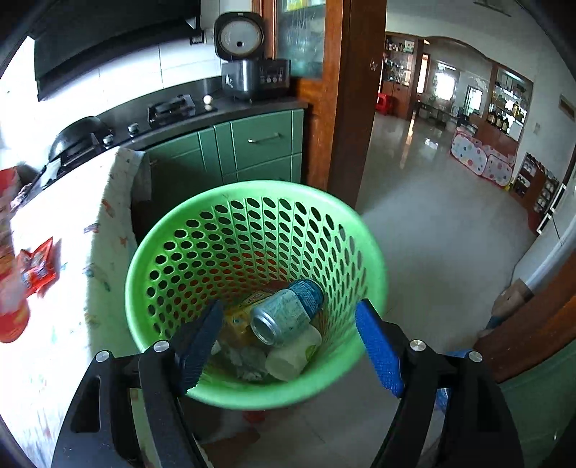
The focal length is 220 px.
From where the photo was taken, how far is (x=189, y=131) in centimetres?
62.3

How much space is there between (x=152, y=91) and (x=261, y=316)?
1.207 m

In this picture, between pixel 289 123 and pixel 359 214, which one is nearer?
pixel 289 123

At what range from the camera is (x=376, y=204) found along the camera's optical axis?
5.078ft

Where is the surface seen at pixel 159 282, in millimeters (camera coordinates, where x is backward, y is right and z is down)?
(-231, -152, 45)

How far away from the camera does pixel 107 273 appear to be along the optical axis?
0.692 ft

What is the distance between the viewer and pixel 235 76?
714mm

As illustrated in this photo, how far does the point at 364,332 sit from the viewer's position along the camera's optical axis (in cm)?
9.8

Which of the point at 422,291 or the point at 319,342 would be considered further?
the point at 422,291

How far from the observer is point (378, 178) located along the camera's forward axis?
182.6 cm

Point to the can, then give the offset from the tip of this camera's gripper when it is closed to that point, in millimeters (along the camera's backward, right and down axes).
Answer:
[284, 311], offset (-162, -5, 54)

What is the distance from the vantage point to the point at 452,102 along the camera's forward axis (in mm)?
3216

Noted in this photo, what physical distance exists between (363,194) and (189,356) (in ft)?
5.698

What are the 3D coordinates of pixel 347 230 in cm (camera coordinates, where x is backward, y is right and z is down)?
(-26.1, 7.2, -1.7)

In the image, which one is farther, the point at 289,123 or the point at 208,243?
the point at 289,123

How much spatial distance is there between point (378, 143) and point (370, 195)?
1.360 m

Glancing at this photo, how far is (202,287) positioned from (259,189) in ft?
0.571

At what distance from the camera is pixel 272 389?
131 millimetres
